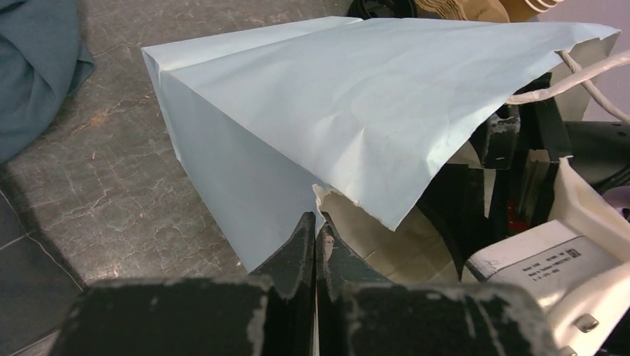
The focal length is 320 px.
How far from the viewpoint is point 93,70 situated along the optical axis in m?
0.317

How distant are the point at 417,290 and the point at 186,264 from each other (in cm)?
32.6

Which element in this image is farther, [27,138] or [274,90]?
[27,138]

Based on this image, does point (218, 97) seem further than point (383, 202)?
Yes

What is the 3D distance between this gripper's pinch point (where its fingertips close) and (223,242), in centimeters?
21.7

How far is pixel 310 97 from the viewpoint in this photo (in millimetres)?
156

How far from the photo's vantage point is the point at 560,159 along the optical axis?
127 mm

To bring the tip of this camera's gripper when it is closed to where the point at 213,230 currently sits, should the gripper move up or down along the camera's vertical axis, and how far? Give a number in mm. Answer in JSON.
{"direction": "down", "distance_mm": 35}

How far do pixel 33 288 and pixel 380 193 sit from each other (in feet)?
0.961

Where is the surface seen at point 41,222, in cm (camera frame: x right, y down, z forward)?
(-24.3, 3.8, 27.7)

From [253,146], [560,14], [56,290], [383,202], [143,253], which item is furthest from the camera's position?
[560,14]

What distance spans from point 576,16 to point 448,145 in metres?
0.800

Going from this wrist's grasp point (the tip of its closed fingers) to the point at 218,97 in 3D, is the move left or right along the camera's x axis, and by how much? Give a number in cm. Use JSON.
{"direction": "left", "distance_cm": 5.4}

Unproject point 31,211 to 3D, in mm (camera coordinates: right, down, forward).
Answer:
(-250, 28, 276)

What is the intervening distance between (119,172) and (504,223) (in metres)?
0.324

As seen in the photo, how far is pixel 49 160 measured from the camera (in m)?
0.289

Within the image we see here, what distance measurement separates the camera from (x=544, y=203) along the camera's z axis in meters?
0.134

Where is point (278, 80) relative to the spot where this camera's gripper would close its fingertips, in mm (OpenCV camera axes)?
(-21, -72, 25)

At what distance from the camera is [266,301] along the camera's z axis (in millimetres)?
34

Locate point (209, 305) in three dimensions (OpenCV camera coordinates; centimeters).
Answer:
(-1.1, 1.3, 3.2)

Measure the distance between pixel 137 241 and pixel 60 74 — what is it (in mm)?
162

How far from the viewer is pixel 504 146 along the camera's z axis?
12.5 cm

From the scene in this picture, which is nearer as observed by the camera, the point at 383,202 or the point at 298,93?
the point at 383,202

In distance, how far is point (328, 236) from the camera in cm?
11.1

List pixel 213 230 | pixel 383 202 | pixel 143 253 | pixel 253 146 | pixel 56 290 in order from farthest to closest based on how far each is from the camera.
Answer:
pixel 213 230, pixel 143 253, pixel 56 290, pixel 253 146, pixel 383 202

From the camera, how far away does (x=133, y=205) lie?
30.8 cm

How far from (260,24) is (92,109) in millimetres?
218
